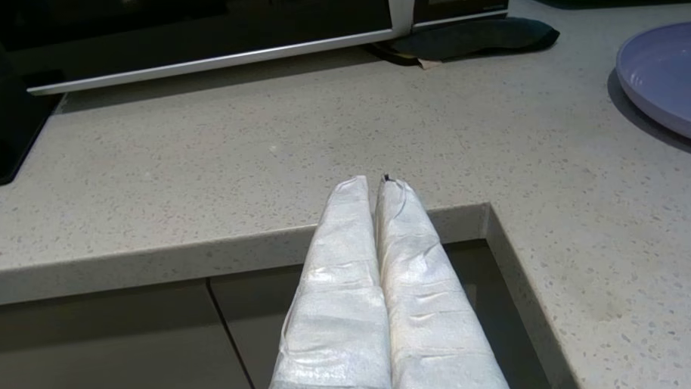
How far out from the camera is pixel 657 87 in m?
0.429

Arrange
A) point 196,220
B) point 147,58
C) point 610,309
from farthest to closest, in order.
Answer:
point 147,58 > point 196,220 > point 610,309

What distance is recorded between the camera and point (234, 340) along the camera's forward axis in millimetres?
437

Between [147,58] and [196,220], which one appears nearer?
[196,220]

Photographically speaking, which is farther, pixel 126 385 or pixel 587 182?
pixel 126 385

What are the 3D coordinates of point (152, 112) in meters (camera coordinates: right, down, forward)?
(-0.194, -0.082, 0.483)

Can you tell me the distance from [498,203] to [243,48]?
0.930 ft

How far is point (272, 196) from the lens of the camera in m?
0.372

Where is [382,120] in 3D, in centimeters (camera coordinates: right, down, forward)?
(3.1, -6.3, 42.9)

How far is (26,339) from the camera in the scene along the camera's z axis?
1.336 feet

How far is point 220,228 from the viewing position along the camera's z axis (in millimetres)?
352

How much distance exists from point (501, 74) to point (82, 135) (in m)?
0.405

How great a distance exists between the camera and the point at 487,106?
0.429 meters

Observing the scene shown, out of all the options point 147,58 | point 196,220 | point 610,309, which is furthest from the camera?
point 147,58

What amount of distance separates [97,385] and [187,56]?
0.335 m

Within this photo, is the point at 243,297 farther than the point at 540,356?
Yes

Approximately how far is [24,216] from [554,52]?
1.640ft

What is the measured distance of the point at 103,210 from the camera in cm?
38.2

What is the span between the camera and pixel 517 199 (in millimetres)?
342

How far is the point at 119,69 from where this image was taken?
46.5cm

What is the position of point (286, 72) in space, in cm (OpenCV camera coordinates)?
(-6.2, -12.7, 51.4)

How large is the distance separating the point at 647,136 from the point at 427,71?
19.6 centimetres

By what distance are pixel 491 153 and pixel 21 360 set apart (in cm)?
45.1
